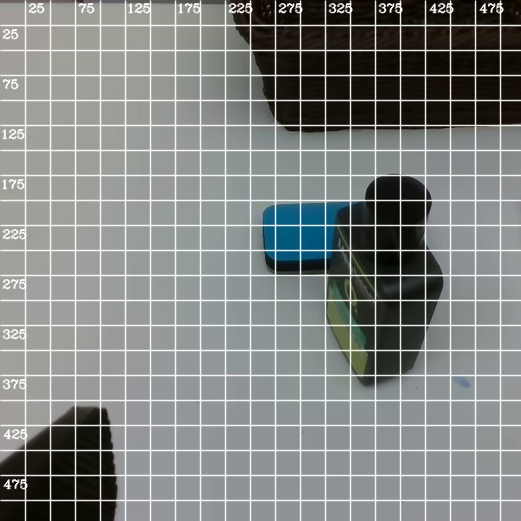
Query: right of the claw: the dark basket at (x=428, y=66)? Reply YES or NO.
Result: YES
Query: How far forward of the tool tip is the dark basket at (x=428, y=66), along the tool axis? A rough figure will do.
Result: 383 millimetres
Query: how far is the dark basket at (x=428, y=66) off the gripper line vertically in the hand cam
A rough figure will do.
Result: 21 millimetres up
